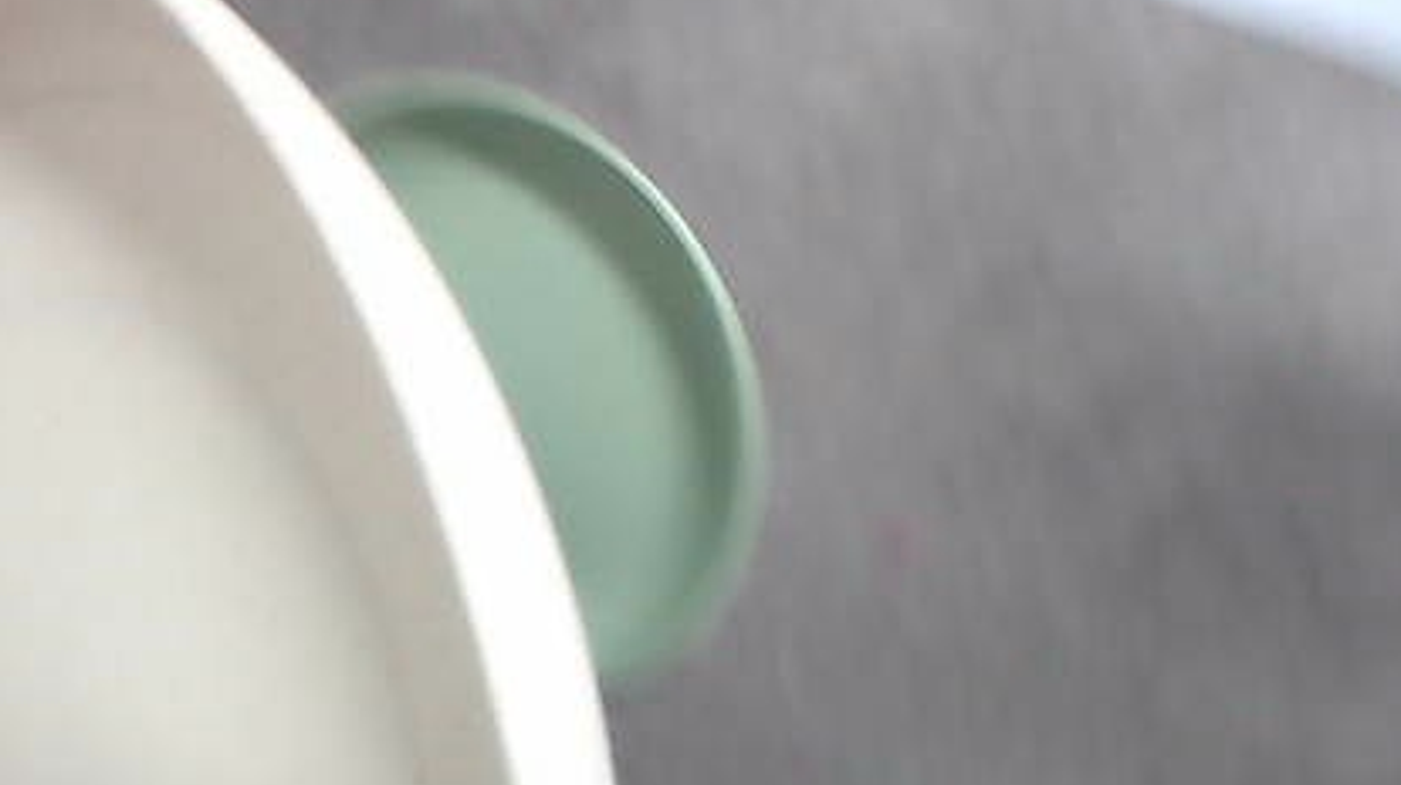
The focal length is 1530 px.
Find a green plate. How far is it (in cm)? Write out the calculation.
Location: (593, 302)
Opposite edges: (476, 80), (721, 608)
Apparent size = sqrt((721 - 476)^2 + (608 - 80)^2) = 582 px
Real size ≈ 16.8 cm
Depth = focal length * real size / apparent size = 1530 * 16.8 / 582 = 44.2 cm
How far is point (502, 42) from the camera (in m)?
0.793
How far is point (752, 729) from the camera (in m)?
0.520
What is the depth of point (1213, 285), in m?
0.669
